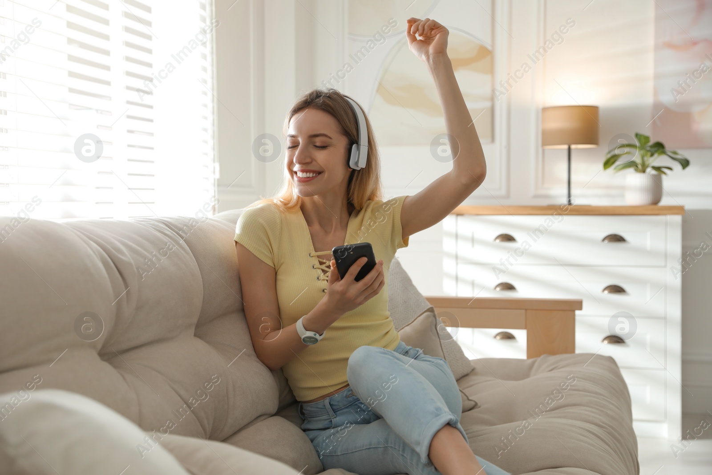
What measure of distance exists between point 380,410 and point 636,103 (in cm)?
263

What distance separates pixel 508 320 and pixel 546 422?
1.80ft

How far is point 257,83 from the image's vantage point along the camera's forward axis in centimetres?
303

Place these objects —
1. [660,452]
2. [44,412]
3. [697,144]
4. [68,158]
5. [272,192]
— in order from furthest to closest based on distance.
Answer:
[272,192], [697,144], [660,452], [68,158], [44,412]

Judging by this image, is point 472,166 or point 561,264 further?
point 561,264

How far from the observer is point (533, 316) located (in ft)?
5.72

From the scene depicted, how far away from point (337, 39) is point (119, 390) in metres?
2.98

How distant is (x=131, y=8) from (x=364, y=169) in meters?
1.34

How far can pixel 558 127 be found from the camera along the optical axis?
2.77 meters

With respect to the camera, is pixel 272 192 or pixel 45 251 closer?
pixel 45 251

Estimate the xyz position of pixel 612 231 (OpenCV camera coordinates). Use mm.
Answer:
(1150, -26, 2492)

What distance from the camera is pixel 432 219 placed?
1.33 meters

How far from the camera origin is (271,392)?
1093 millimetres

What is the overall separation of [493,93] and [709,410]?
1.99 metres

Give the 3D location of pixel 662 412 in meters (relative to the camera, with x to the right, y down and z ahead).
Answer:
(1.36, 0.78, 2.46)

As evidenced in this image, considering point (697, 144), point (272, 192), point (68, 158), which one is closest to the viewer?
point (68, 158)

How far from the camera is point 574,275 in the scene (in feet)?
8.30

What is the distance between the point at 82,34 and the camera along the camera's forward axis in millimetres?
1863

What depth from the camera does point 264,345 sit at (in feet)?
3.64

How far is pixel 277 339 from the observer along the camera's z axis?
1.09 metres

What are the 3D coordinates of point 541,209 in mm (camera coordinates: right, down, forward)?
(844, -126, 2525)

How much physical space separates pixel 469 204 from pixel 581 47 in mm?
1023

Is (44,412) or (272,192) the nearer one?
(44,412)
